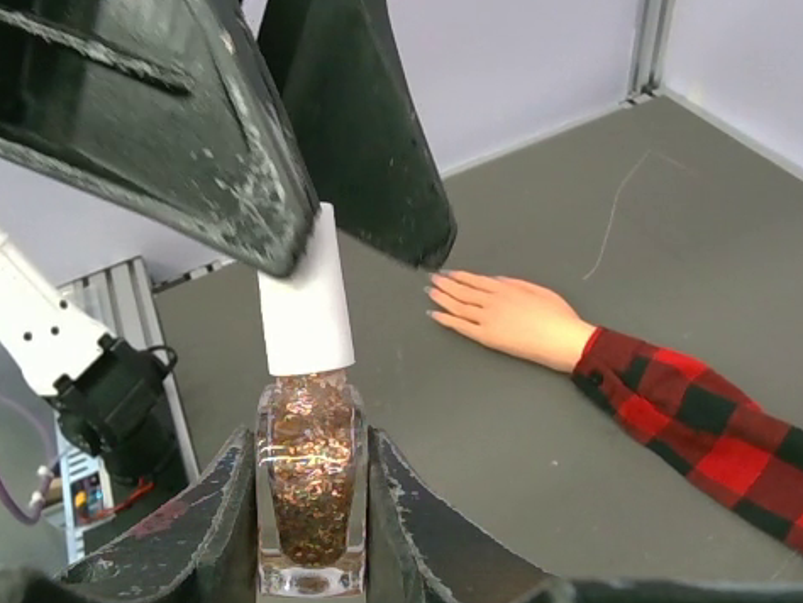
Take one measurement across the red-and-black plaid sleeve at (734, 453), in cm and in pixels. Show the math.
True size ~ 7.4 cm
Edge pixels: (712, 495), (760, 409)
Apparent size = sqrt((760 - 712)**2 + (495 - 409)**2) = 98 px
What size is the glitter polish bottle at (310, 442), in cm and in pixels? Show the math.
True size ~ 6.2 cm
Edge pixels: (306, 255), (315, 595)
Apparent size = sqrt((315 - 306)**2 + (595 - 255)**2) = 340 px
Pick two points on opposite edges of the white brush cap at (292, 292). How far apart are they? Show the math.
True size ~ 1.5 cm
Edge pixels: (260, 297), (342, 285)
Apparent size = sqrt((342 - 260)**2 + (297 - 285)**2) = 83 px
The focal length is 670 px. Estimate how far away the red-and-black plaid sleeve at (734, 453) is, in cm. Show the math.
Depth = focal length * true size / apparent size = 670 * 7.4 / 98 = 50.6 cm
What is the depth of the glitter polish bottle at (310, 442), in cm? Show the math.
Depth = focal length * true size / apparent size = 670 * 6.2 / 340 = 12.2 cm
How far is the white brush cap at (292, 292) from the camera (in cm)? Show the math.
Depth = focal length * true size / apparent size = 670 * 1.5 / 83 = 12.1 cm
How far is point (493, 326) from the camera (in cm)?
62.9
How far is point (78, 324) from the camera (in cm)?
50.9
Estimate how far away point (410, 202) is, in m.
0.16
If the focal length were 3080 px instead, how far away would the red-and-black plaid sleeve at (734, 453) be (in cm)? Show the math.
Depth = focal length * true size / apparent size = 3080 * 7.4 / 98 = 232.6 cm
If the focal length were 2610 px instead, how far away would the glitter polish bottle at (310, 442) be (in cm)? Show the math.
Depth = focal length * true size / apparent size = 2610 * 6.2 / 340 = 47.6 cm
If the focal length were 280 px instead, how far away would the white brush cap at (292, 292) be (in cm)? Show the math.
Depth = focal length * true size / apparent size = 280 * 1.5 / 83 = 5.1 cm
